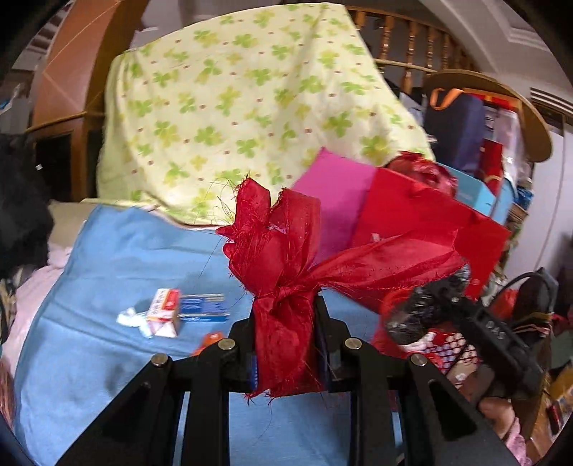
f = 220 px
1. Which one is deeper in the image, the spot at pixel [356, 243] or the spot at pixel [145, 132]?
The spot at pixel [145, 132]
2. Who's closer to the camera, the spot at pixel [125, 343] or the spot at pixel [237, 129]?
The spot at pixel [125, 343]
3. Tell me the distance from the viewpoint to the spot at pixel [418, 309]. (in m)
0.189 m
4. I need to know: is the spot at pixel [118, 193] nearer the camera than the spot at pixel [205, 239] is? Answer yes or no.
No
5. How far is it from the spot at pixel [125, 343] over to the spot at pixel [145, 132] in m?
0.843 m
6. The spot at pixel [237, 129] is how far from the spot at pixel [118, 193] in m?
0.646 m
